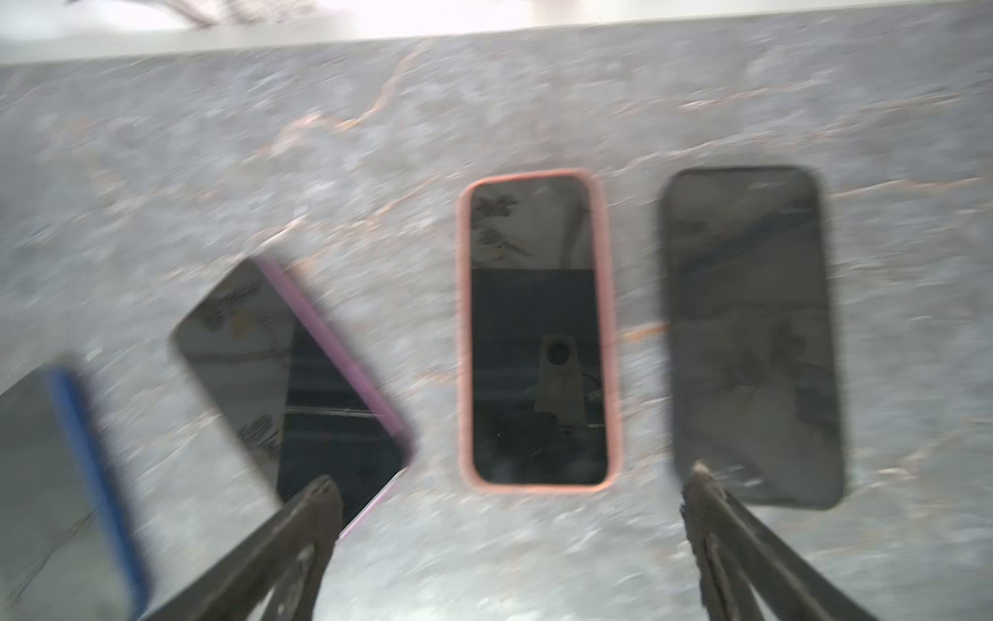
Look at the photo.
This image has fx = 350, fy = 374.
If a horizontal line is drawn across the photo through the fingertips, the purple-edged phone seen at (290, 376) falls above it.
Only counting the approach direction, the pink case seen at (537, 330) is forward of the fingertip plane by 9.0 cm.
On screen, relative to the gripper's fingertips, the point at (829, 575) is lower.
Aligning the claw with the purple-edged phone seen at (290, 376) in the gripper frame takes 11.7 cm left and 3.3 cm down.
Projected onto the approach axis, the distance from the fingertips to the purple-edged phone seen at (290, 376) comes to 9.1 cm.
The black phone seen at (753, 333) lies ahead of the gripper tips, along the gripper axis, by 7.7 cm.
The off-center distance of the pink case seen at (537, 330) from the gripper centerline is 1.6 cm right.
